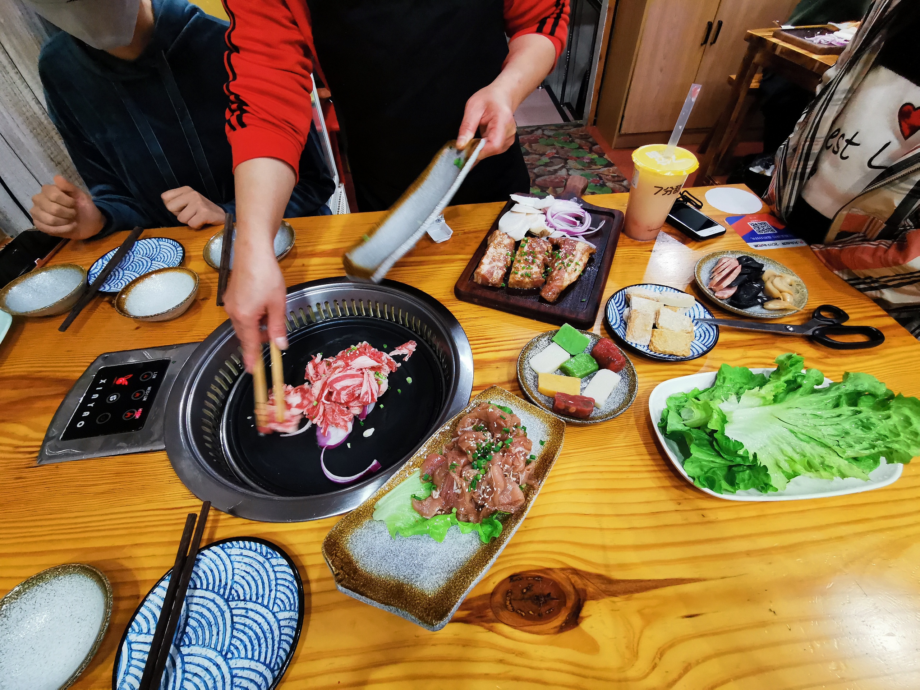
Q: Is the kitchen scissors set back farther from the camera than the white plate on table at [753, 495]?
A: Yep
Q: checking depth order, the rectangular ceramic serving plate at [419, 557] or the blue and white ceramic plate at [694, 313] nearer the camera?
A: The rectangular ceramic serving plate sits closer.
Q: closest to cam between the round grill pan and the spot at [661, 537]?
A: The spot at [661, 537] is in front.
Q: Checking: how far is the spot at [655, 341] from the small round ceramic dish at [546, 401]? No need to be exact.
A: Best guess: 16 cm.
